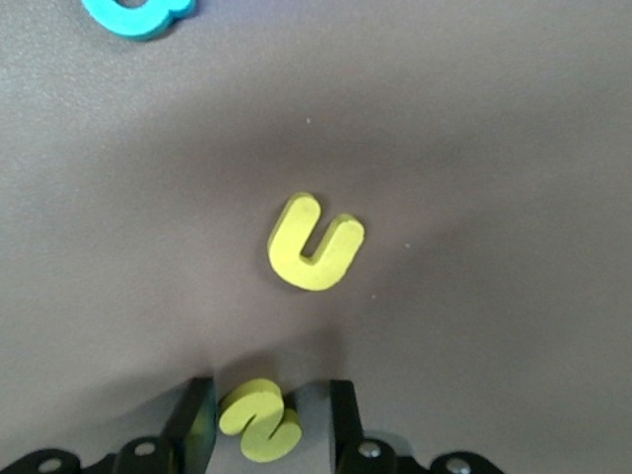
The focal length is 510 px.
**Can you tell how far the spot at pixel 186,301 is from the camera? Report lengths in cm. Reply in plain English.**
From where the picture was taken, the spot at pixel 186,301 is about 14.9cm away.

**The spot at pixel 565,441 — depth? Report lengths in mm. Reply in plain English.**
In camera coordinates, the spot at pixel 565,441 has a depth of 183mm.

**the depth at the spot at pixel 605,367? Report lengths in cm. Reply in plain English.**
The spot at pixel 605,367 is at a depth of 17.8cm.

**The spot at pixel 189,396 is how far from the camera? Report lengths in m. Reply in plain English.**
The spot at pixel 189,396 appears at a camera distance of 0.146m.

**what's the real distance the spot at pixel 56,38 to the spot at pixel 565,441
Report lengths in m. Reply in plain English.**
From the spot at pixel 56,38 to the spot at pixel 565,441 it is 0.208m.

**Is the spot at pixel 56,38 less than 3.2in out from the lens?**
no

